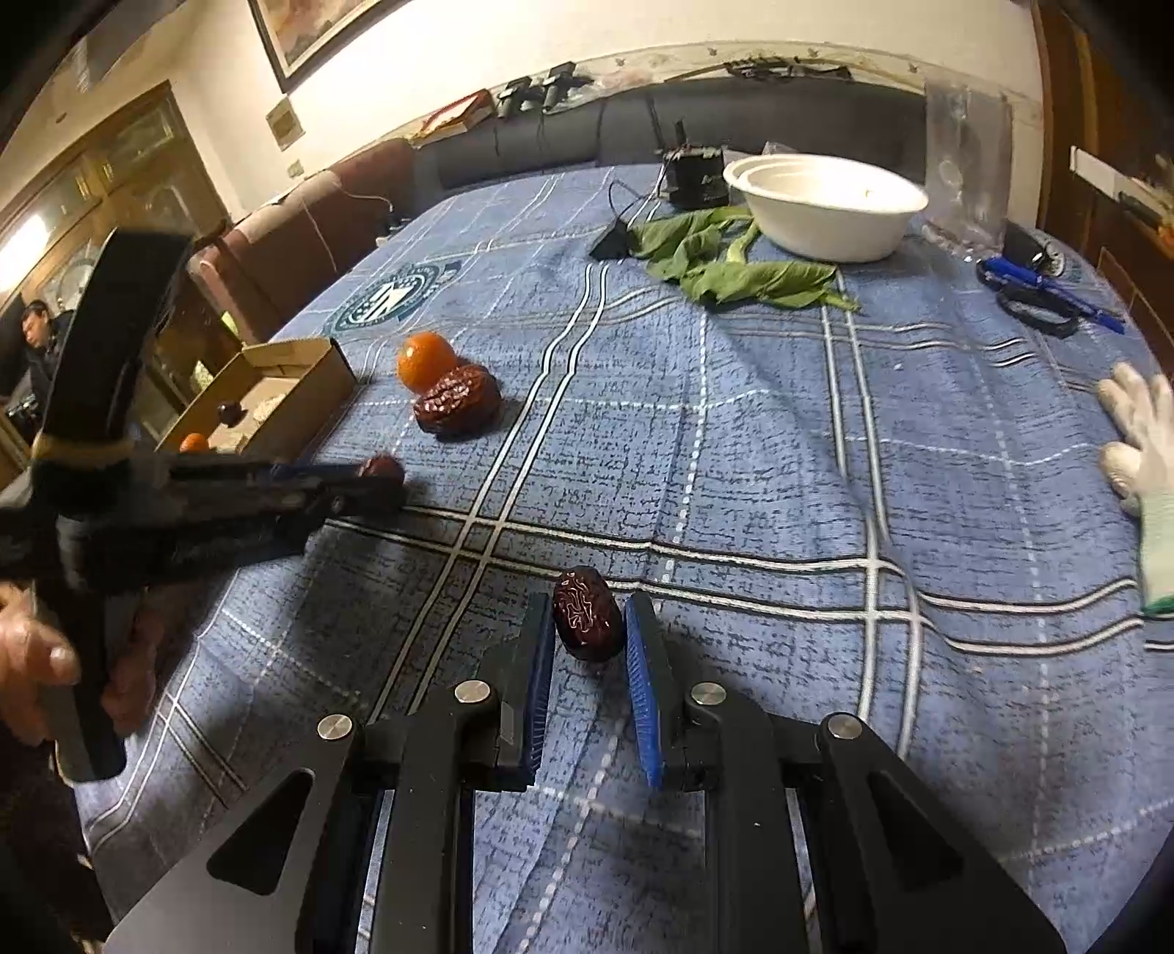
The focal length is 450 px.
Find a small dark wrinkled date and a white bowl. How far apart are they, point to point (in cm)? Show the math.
Small dark wrinkled date: at (588, 621), depth ≈ 11.5 cm
White bowl: at (821, 207), depth ≈ 18.9 cm
Gap in the image plane ≈ 23.2 cm
Depth gap = 18.9 - 11.5 = 7.4 cm
Straight-line distance = √(gap in the image plane² + depth gap²) = √(23.2² + 7.4²) = 24.4 cm
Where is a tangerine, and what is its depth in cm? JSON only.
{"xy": [425, 359], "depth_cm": 22.1}
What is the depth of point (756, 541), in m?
0.142
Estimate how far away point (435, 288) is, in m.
0.343
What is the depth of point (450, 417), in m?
0.198
